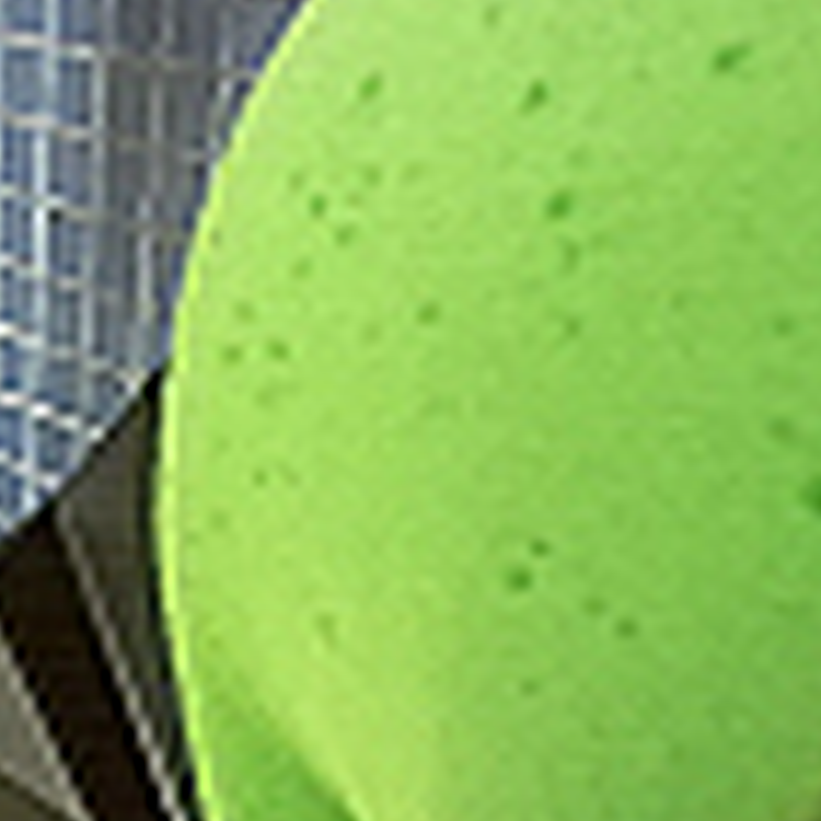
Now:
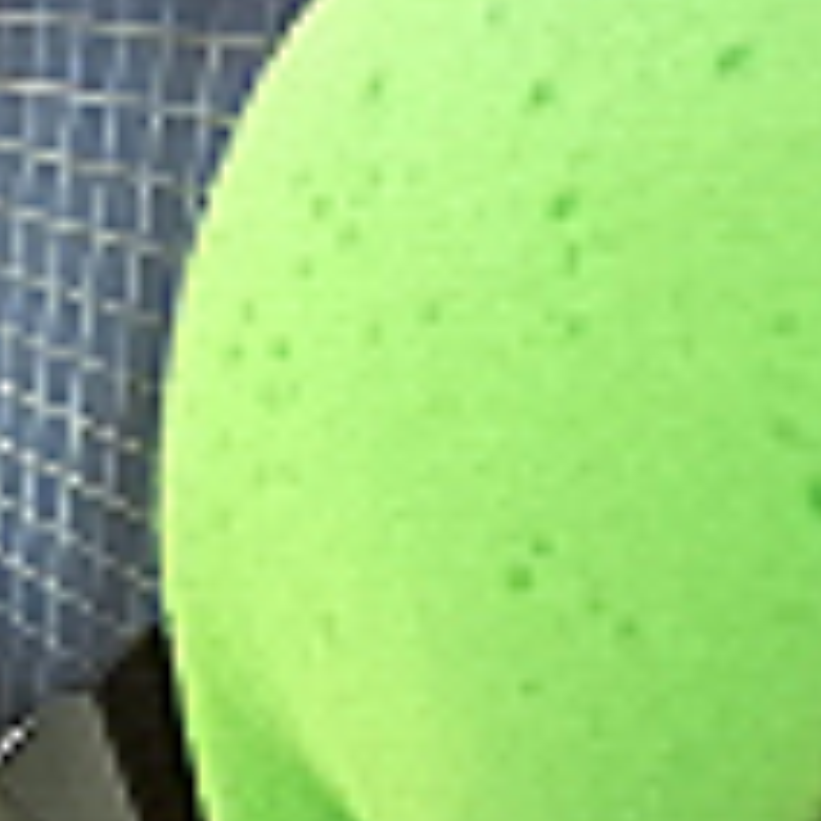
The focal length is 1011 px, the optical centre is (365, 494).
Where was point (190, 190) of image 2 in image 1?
[48, 51]
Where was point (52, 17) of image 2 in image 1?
out of view
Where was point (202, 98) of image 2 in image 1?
out of view
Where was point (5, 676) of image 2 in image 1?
out of view
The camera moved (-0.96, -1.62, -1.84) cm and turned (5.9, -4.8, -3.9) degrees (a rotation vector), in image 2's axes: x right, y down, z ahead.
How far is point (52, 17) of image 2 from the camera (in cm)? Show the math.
Same point in image 1: out of view, so can't triangulate
Depth by eye ≈ 81.5 cm
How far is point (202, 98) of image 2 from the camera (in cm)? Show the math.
Same point in image 1: out of view, so can't triangulate
Depth by eye ≈ 71.9 cm
